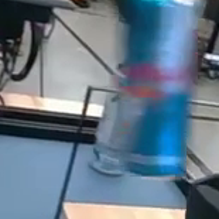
Along the camera's viewing axis, the slim blue-and-silver can at column 160, row 77 is 330 mm out.
Out of the point at column 127, row 184 and the point at column 23, row 208, closest to the camera is the point at column 23, row 208.
As far as I can tell, the point at column 168, row 146 is 348 mm from the camera.
